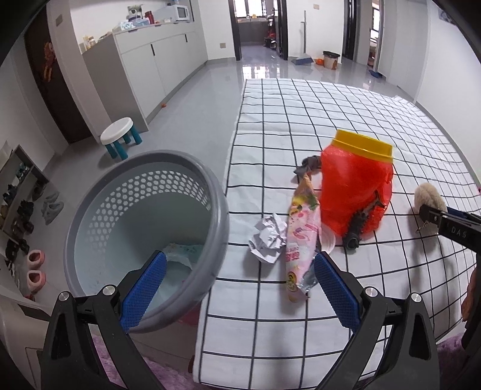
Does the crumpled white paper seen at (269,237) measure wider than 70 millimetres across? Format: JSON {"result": false}
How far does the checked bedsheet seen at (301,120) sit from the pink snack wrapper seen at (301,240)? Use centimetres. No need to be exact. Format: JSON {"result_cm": 26}
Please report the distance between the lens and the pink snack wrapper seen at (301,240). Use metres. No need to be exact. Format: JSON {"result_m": 0.16}
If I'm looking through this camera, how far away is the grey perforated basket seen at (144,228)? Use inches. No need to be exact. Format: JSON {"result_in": 14}
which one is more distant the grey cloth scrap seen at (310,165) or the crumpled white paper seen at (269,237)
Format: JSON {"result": "grey cloth scrap"}
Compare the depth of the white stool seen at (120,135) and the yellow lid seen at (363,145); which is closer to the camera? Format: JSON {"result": "yellow lid"}
